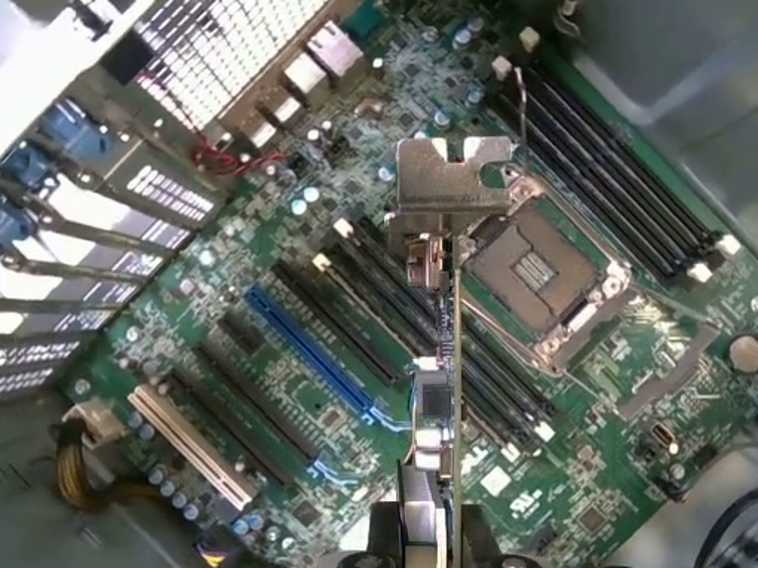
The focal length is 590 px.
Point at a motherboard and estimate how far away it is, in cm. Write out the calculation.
Location: (629, 335)
Edge pixels: (250, 169), (632, 531)
Span in the image = sqrt((632 - 250)^2 + (531 - 169)^2) = 526 px
True span ≈ 28.6 cm
Distance from the camera = focal length * true span / span in the image = 590 * 28.6 / 526 = 32.1 cm
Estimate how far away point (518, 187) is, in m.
0.31
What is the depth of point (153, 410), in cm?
31.0
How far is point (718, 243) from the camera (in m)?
0.29
